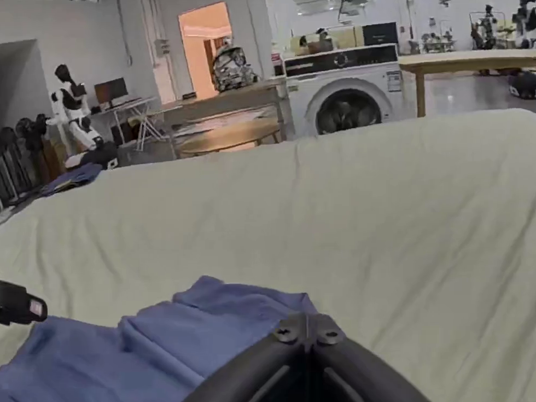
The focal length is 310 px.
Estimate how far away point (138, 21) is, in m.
5.206
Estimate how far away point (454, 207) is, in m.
0.492
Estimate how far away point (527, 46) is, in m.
3.273
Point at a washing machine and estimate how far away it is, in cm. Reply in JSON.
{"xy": [347, 87], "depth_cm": 152.7}
